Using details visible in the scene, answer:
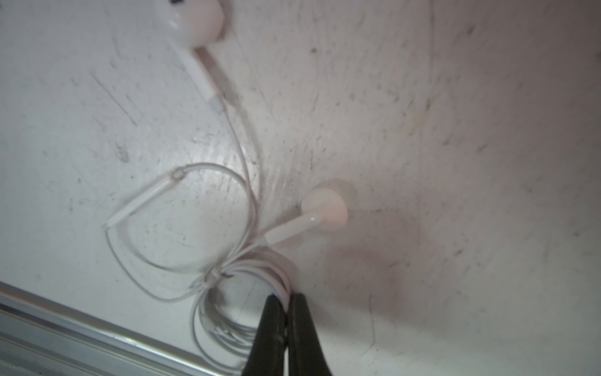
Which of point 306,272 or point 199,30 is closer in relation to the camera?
point 199,30

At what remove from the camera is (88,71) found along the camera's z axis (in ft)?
0.24

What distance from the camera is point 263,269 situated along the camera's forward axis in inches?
3.52

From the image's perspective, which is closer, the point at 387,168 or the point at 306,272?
the point at 387,168

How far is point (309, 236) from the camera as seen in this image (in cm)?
8.6

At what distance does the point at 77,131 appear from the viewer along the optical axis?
0.08 meters

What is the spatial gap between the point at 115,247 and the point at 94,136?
1.96 inches

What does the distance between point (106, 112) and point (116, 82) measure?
1.2 cm

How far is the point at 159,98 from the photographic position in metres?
0.07

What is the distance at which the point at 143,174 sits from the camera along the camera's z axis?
0.280ft

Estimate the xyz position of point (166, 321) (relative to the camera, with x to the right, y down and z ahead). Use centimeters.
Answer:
(-6.6, 6.7, 11.4)

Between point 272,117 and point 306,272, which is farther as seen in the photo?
point 306,272

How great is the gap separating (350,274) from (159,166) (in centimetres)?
8.9

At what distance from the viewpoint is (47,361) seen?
146 millimetres

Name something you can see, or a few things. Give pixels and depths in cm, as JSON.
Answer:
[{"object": "metal rail", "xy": [65, 325], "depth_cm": 12.7}]

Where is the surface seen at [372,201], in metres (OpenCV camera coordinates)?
(0.030, 0.005, 0.077)

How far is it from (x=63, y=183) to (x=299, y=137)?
0.348 feet

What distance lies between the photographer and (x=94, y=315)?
122mm
